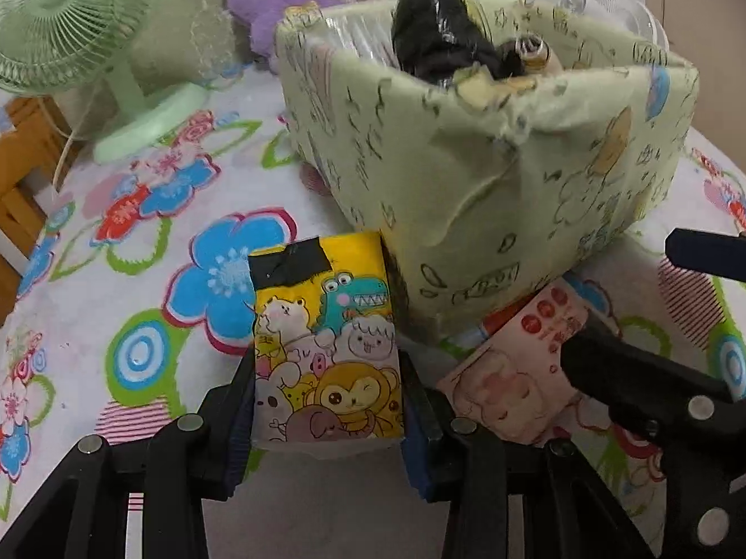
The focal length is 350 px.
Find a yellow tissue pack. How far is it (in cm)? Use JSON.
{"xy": [326, 343], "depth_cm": 10.4}
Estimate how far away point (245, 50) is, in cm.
45.0
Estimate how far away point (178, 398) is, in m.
0.136
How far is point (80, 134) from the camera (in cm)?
42.3
